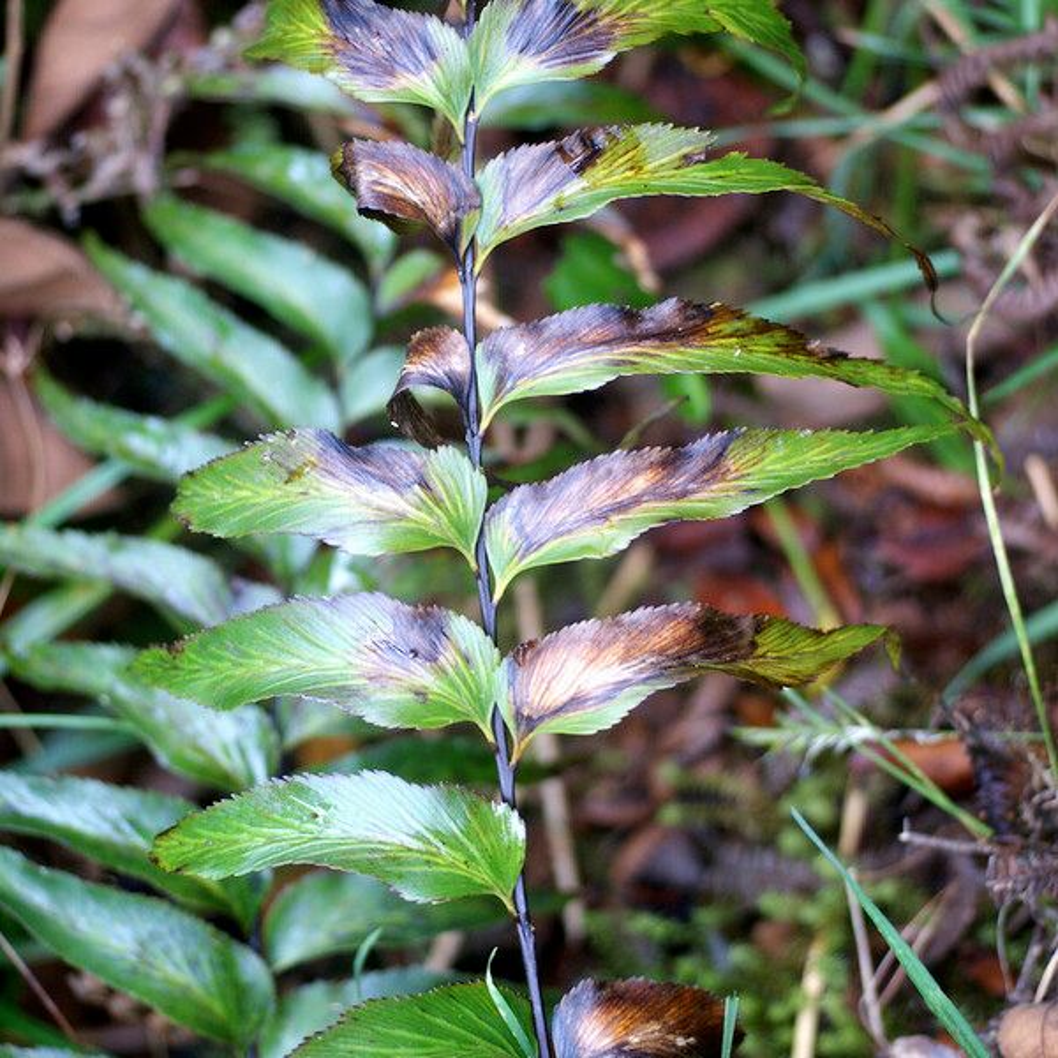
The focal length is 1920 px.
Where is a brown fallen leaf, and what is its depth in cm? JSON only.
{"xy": [942, 762], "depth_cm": 40.9}
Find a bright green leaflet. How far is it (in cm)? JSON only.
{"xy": [669, 353], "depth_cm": 31.2}
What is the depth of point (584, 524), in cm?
31.5
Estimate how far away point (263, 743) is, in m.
0.381
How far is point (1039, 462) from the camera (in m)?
0.465
